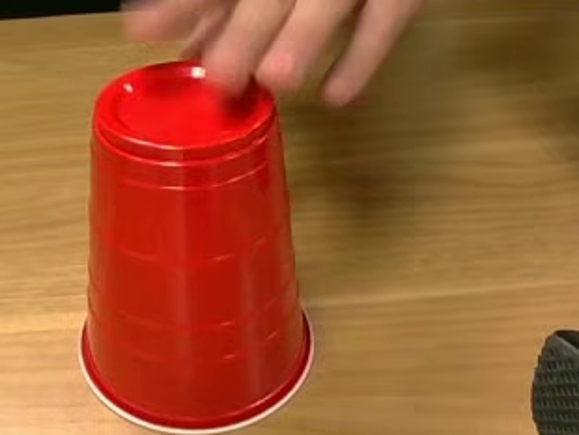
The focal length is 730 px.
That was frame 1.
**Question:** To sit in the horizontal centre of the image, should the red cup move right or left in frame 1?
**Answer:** Right.

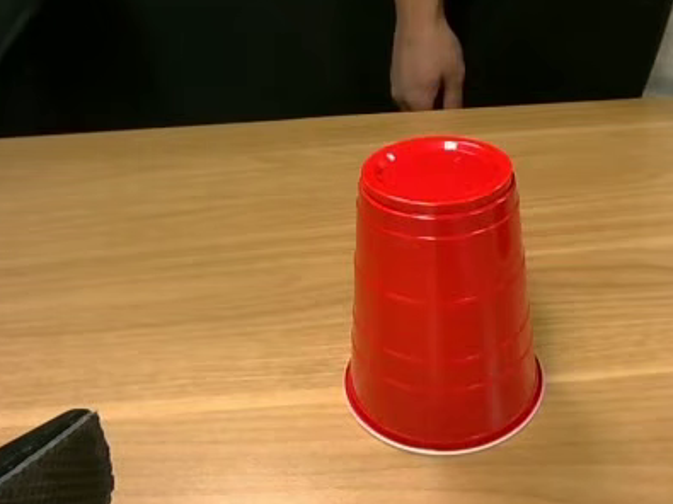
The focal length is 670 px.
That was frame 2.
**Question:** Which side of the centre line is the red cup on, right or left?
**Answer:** Right.

